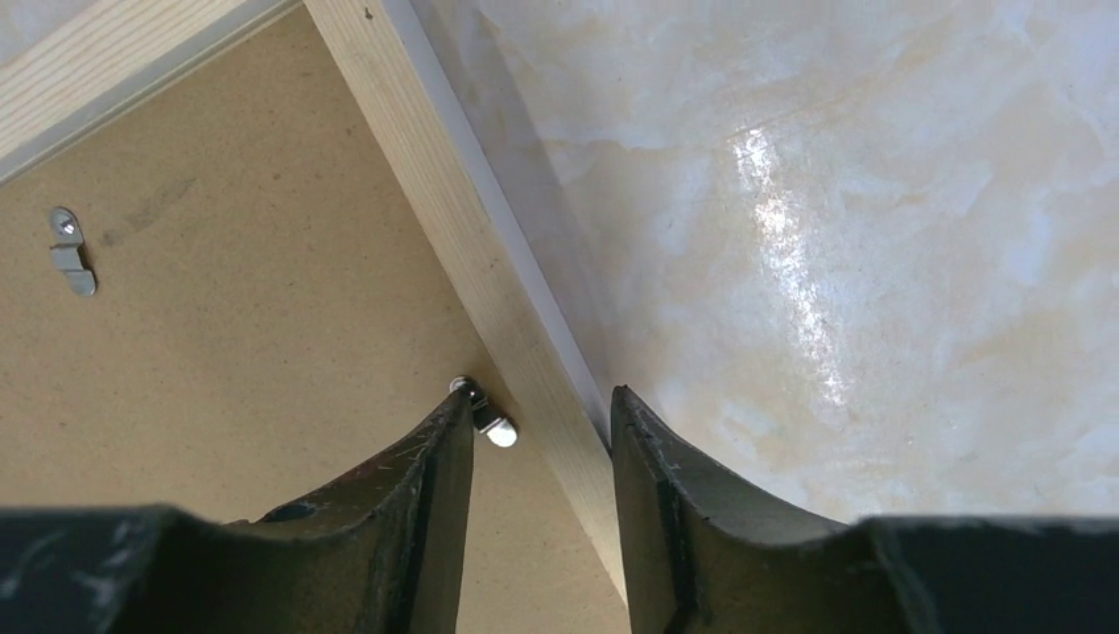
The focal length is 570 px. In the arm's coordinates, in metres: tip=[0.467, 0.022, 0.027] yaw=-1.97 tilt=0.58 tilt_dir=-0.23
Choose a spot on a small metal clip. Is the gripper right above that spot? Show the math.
Small metal clip: pixel (63, 223)
Going straight down, the gripper lands at: (544, 399)
Error right in the picture ≈ -0.121 m
Error up in the picture ≈ 0.045 m
Picture right, in the arm's axes = (cos(yaw), sin(yaw)) = (cos(-1.97), sin(-1.97)) = (-0.389, -0.921)
Picture up, in the arm's axes = (-sin(yaw), cos(yaw)) = (0.921, -0.389)
Move = error right * picture right + error up * picture up = -0.121 * (-0.389, -0.921) + 0.045 * (0.921, -0.389) = (0.089, 0.094) m
Target = tip + move = (0.467, 0.022) + (0.089, 0.094) = (0.556, 0.116) m
Distance to move = sqrt(0.089^2 + 0.094^2) = 0.129 m
Lined up (within 0.02 m)? 0.129 >= 0.02, so no
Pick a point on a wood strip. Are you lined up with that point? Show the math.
Wood strip: pixel (379, 45)
Going straight down, the gripper lands at: (544, 399)
Error right in the picture ≈ -0.031 m
Error up in the picture ≈ 0.083 m
Picture right, in the arm's axes = (cos(yaw), sin(yaw)) = (cos(-1.97), sin(-1.97)) = (-0.389, -0.921)
Picture up, in the arm's axes = (-sin(yaw), cos(yaw)) = (0.921, -0.389)
Move = error right * picture right + error up * picture up = -0.031 * (-0.389, -0.921) + 0.083 * (0.921, -0.389) = (0.089, -0.004) m
Target = tip + move = (0.467, 0.022) + (0.089, -0.004) = (0.556, 0.018) m
Distance to move = sqrt(0.089^2 + (-0.004)^2) = 0.089 m
Lined up (within 0.02 m)? 0.089 >= 0.02, so no
